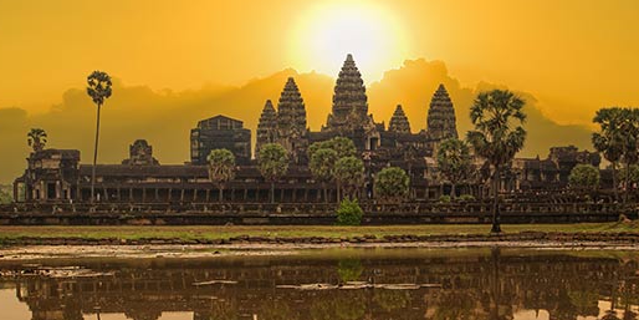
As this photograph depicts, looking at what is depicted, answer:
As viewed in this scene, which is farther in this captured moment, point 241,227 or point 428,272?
point 241,227

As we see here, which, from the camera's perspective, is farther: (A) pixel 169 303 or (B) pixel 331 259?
(B) pixel 331 259

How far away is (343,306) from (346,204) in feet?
176

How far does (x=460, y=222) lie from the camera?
259ft

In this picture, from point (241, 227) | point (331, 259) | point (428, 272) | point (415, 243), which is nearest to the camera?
point (428, 272)

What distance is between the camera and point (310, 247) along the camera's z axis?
5694 centimetres

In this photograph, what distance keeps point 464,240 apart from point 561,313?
3868cm

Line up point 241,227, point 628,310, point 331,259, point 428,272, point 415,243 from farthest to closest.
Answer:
point 241,227 > point 415,243 > point 331,259 > point 428,272 > point 628,310

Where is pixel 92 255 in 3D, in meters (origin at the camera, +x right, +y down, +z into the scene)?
(-10.71, 4.53, 49.33)

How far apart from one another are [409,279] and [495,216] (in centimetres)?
3737

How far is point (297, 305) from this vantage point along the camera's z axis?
25.1 meters

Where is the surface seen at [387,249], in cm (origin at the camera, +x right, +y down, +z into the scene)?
(357, 471, 5386)

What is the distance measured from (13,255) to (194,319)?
29.3m

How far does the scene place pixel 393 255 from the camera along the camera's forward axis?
154 ft

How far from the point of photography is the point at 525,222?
78339 millimetres

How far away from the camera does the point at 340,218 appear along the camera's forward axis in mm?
77846

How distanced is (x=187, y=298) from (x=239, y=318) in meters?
4.94

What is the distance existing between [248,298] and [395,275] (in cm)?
843

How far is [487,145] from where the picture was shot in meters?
71.1

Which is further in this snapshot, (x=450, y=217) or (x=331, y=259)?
(x=450, y=217)

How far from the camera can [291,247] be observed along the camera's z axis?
5681 cm

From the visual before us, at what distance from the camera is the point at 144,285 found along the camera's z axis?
31.8m

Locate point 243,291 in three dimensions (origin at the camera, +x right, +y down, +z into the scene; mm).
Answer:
(-2122, 3677, 28815)
